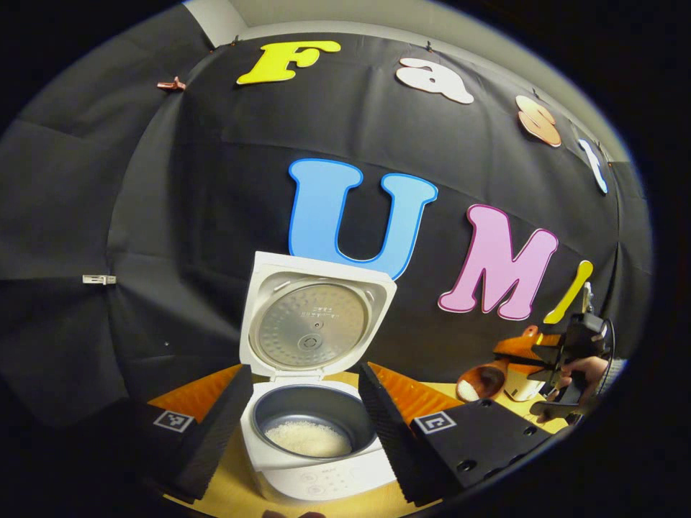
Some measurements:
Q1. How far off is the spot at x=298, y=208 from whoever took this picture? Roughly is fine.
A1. 0.49 meters

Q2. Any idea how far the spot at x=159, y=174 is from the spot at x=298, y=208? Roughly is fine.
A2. 0.42 meters

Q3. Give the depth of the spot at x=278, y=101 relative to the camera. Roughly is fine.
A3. 0.44 meters

